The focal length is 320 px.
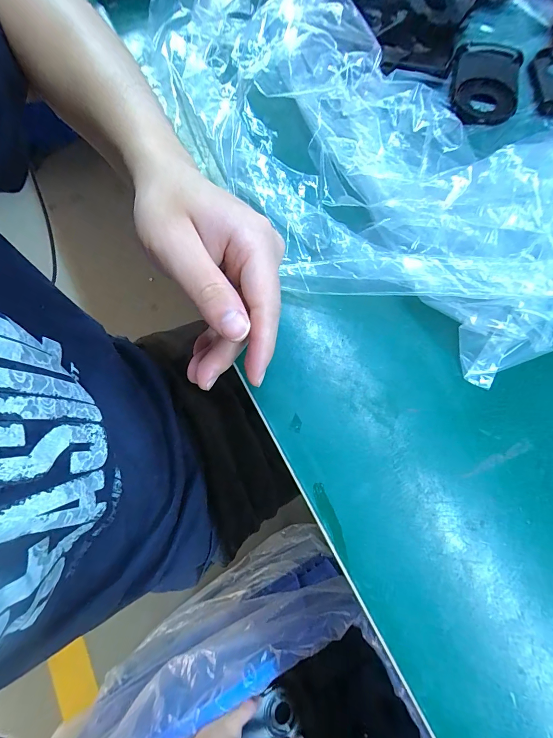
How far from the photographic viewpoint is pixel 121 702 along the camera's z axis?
513mm

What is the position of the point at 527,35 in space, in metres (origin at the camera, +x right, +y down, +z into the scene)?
(0.261, -0.347, 0.334)

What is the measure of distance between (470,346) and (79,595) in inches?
16.12

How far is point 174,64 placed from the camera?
28.7 centimetres

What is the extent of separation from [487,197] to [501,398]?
126 mm

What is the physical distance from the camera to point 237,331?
0.522ft

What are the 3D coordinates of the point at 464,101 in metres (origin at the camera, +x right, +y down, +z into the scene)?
(0.180, -0.257, 0.308)

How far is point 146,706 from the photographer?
16.21 inches

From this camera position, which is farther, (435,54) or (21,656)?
(435,54)

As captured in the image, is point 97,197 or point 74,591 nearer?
point 74,591

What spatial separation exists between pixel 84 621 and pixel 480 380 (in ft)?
1.371

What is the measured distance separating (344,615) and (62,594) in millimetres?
324

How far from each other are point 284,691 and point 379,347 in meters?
0.500

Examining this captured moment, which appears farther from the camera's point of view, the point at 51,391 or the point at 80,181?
the point at 80,181

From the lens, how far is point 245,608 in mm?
556

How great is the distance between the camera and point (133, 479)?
35.2cm

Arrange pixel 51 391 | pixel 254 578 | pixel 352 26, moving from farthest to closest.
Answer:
pixel 254 578 → pixel 352 26 → pixel 51 391

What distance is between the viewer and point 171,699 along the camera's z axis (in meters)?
0.409

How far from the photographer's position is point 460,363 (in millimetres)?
215

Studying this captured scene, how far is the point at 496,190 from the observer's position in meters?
0.191

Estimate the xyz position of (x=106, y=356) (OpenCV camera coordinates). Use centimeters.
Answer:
(-20.3, -1.5, 38.1)

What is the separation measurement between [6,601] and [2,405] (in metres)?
0.120

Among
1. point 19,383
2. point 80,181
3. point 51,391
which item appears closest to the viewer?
point 19,383
